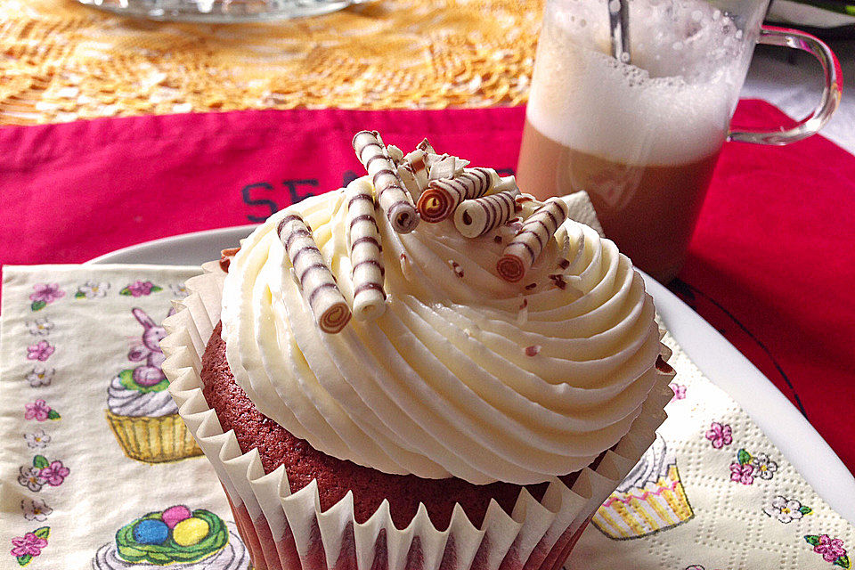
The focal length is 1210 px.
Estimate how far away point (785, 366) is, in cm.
28.4
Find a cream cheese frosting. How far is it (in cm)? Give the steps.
Pixel: (446, 350)
Edges: (225, 329), (653, 368)
Apparent size = sqrt((653 - 225)^2 + (368 - 329)^2) = 430 px
Physical size ≈ 7.2 cm
Depth = focal length * physical size / apparent size = 1210 * 7.2 / 430 = 20.3 cm
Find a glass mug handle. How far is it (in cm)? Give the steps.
Pixel: (826, 91)
Edges: (785, 143), (813, 36)
Apparent size = sqrt((813 - 785)^2 + (143 - 36)^2) = 111 px
Physical size ≈ 2.7 cm
Depth = focal length * physical size / apparent size = 1210 * 2.7 / 111 = 29.4 cm
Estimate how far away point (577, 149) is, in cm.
29.1
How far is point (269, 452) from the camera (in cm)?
20.6
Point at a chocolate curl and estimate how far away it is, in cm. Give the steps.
Pixel: (364, 251)
Edges: (359, 178), (371, 317)
Apparent size = sqrt((371 - 359)^2 + (317 - 178)^2) = 140 px
Physical size ≈ 2.3 cm
Depth = focal length * physical size / apparent size = 1210 * 2.3 / 140 = 19.9 cm
